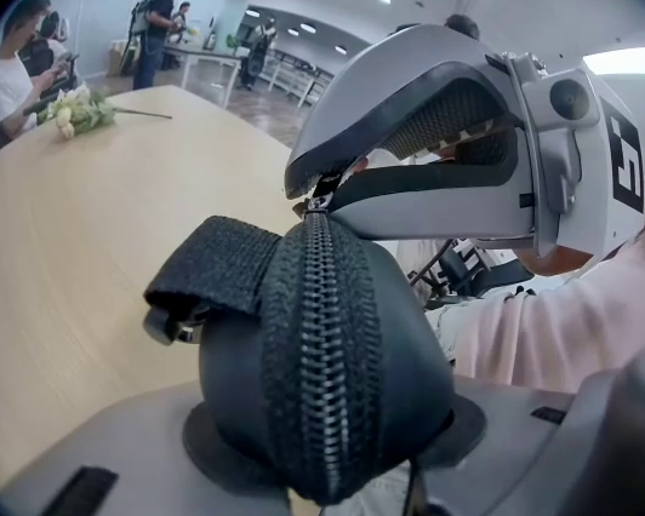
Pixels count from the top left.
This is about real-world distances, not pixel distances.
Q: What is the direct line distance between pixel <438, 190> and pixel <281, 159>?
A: Somewhere around 46.4 centimetres.
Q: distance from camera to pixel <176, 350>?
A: Pixel <176, 350> sits about 14.0 centimetres away.
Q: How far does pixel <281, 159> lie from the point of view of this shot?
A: It's roughly 43.1 centimetres from the lens.
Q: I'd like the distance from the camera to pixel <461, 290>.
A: 139.2 centimetres.
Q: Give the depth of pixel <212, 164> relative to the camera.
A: It's roughly 31.0 centimetres from the lens.
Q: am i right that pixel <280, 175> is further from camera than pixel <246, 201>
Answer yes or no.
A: yes
